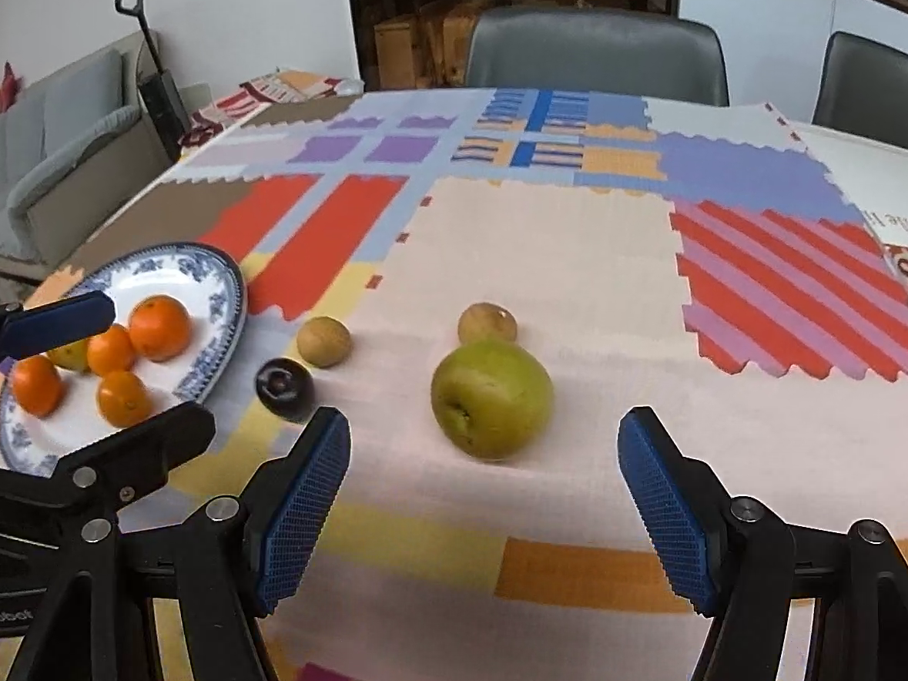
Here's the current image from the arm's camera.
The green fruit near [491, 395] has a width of five centimetres.
